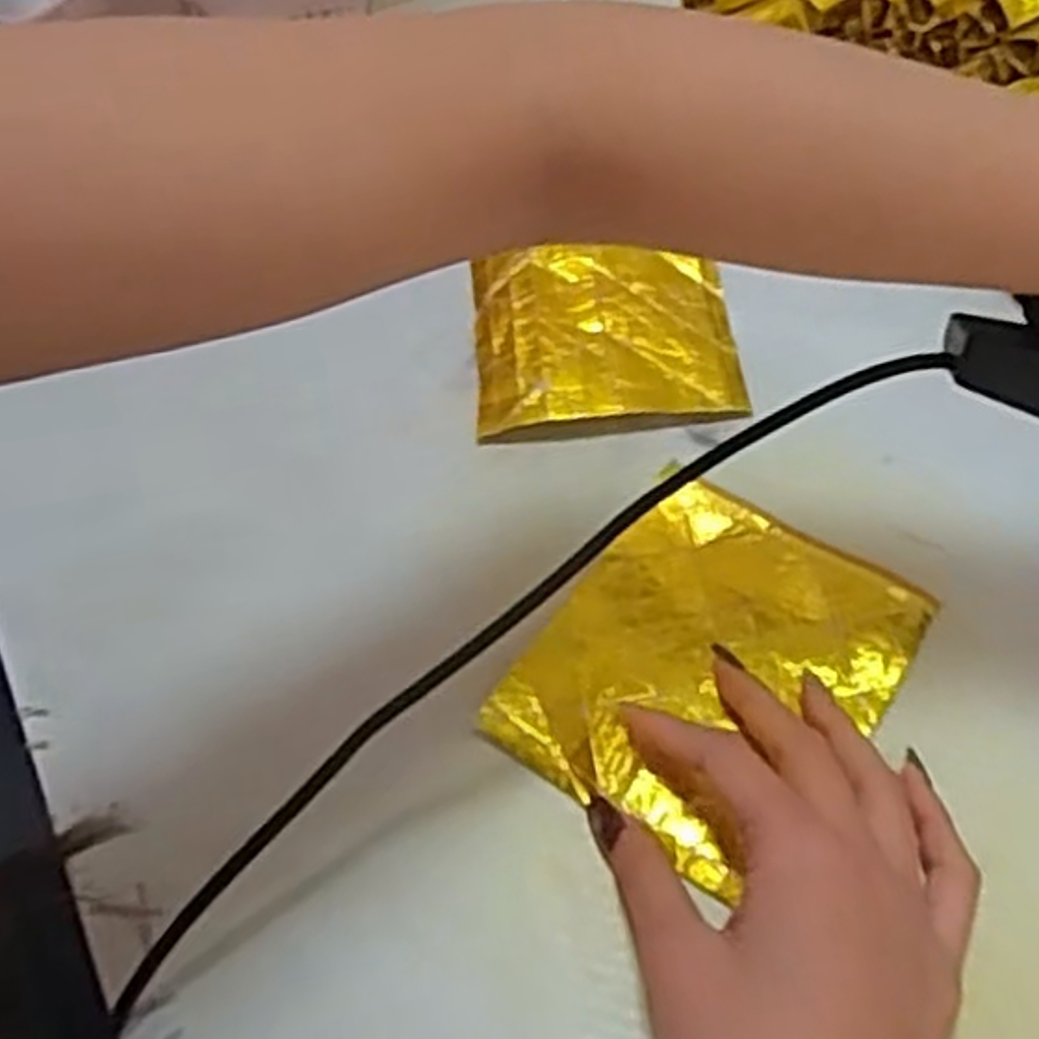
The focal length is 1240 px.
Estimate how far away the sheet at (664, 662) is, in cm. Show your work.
Endpoints: (890, 571), (678, 874)
Real size ≈ 12.8 cm
Apparent size = √((890 - 678)² + (874 - 571)²) = 370 px
Depth = focal length × real size / apparent size = 1240 × 12.8 / 370 = 42.9 cm
